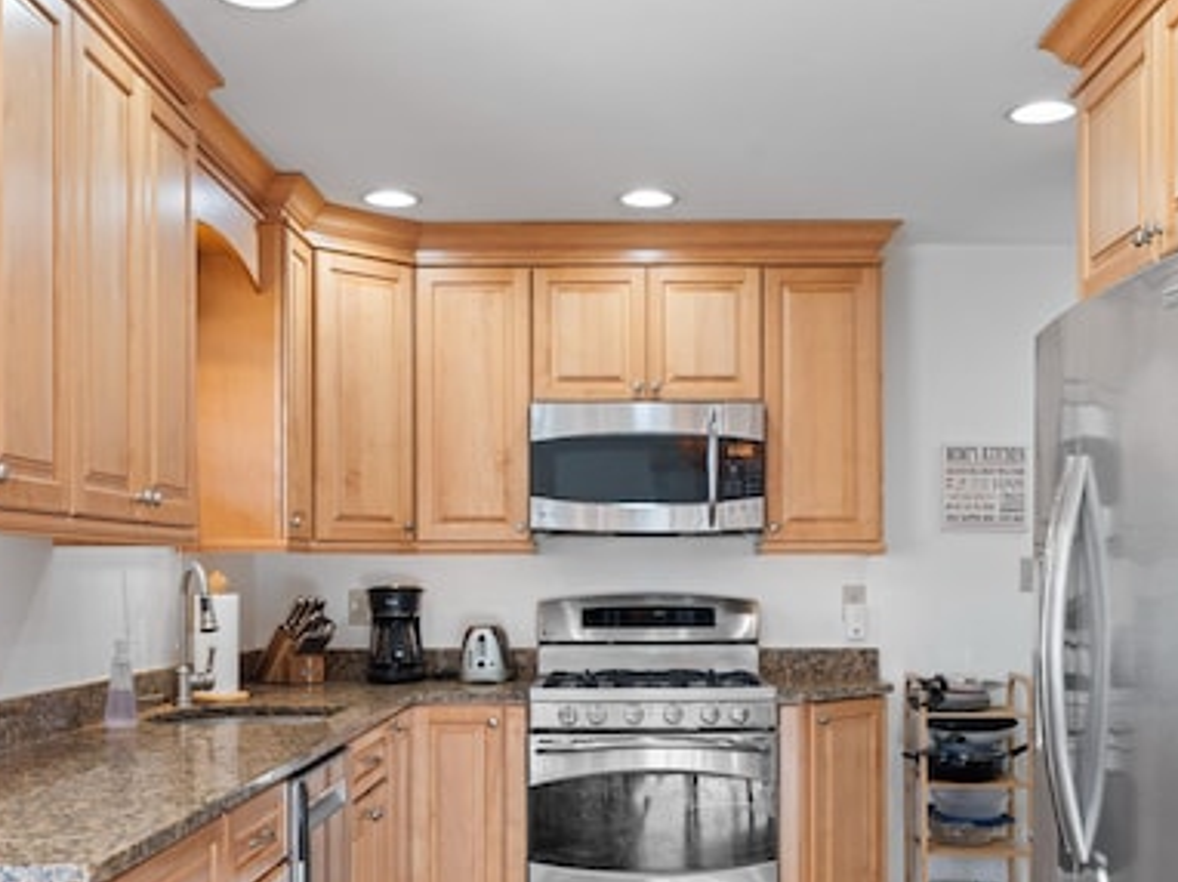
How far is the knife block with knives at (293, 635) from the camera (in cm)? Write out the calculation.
Opposite edges: (302, 596), (302, 684)
Physical span: about 29.1 cm
Span in pixels = 684 - 596 = 88 px
Focal length: about 1430 px
Depth = focal length * physical span / span in pixels = 1430 * 29.1 / 88 = 472.9 cm
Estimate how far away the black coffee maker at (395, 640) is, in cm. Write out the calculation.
Opposite edges: (395, 585), (397, 684)
Physical span: about 33.2 cm
Span in pixels = sqrt((397 - 395)^2 + (684 - 585)^2) = 99 px
Depth = focal length * physical span / span in pixels = 1430 * 33.2 / 99 = 479.6 cm
